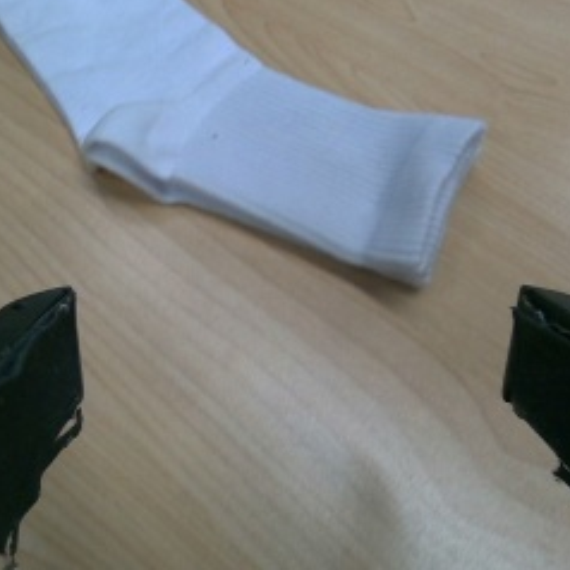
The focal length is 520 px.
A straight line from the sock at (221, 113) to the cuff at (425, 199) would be 0.09 m long.
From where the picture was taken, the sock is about 0.22 m away.
